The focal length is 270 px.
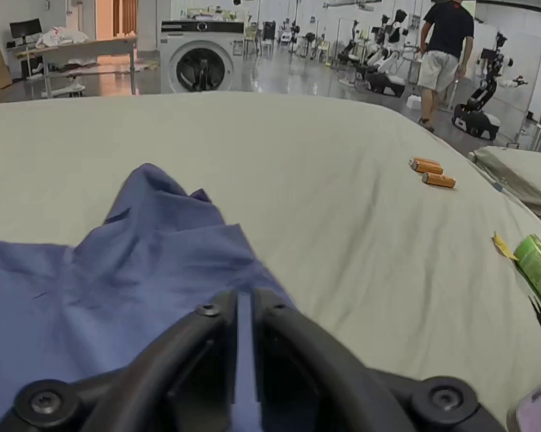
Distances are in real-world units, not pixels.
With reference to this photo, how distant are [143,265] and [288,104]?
25.94 inches

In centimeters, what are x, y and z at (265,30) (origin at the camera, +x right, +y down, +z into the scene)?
(-5.2, -485.4, 597.3)

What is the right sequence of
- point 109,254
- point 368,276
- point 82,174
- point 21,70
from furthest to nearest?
point 21,70 → point 82,174 → point 368,276 → point 109,254

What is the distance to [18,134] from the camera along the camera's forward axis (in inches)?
17.38

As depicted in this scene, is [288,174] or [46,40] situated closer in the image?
[288,174]

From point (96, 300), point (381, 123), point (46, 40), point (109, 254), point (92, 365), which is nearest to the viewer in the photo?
point (92, 365)

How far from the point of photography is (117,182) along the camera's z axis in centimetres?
35.4

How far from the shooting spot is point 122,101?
0.671 m

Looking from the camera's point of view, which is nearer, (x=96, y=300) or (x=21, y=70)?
(x=96, y=300)

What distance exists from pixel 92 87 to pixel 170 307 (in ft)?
13.480

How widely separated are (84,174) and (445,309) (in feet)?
1.702

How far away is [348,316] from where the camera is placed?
0.236 m

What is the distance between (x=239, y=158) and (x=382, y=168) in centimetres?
26.9

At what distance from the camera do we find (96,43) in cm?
127.3

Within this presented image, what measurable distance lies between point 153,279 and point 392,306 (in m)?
0.230

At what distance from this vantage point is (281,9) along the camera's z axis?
5869 mm

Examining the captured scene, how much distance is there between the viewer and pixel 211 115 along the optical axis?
612 millimetres

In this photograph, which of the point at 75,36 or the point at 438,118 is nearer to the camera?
the point at 75,36

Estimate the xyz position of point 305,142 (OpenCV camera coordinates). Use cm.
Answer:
(7.3, -14.7, 53.5)

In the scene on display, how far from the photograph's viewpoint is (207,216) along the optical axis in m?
0.297

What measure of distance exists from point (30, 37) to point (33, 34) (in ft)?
0.346

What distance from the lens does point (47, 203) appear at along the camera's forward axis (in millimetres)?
291

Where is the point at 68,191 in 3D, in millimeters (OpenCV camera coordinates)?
(-289, -25, 318)
